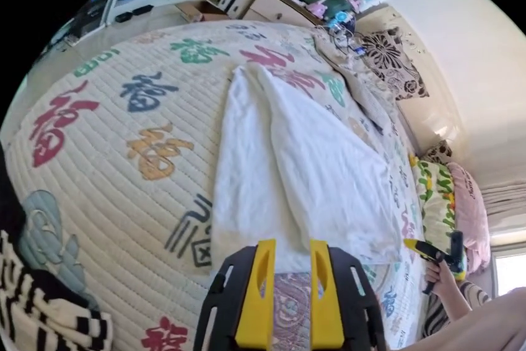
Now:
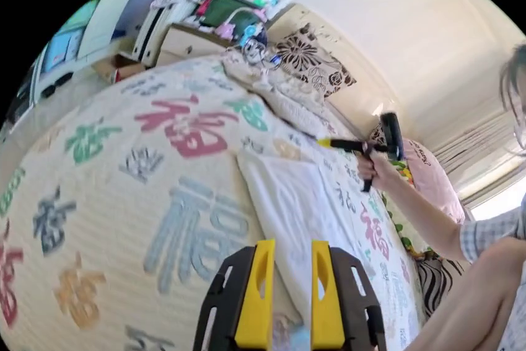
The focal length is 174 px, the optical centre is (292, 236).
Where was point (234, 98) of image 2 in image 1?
[322, 70]
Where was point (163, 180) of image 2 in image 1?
[262, 104]
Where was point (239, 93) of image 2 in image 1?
[326, 67]
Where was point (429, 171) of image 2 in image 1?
[472, 204]
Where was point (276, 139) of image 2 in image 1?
[351, 117]
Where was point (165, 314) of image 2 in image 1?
[237, 201]
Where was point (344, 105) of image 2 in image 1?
[411, 113]
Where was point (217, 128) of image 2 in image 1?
[308, 87]
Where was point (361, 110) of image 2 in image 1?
[426, 125]
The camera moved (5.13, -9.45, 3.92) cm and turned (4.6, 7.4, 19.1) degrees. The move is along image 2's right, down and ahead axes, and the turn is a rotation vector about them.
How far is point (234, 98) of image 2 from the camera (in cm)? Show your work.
Same point in image 1: (322, 70)
Lens distortion: too large to triangulate
Depth: about 48.8 cm
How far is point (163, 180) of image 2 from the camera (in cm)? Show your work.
Same point in image 1: (262, 104)
Lens distortion: too large to triangulate
Depth: about 23.4 cm
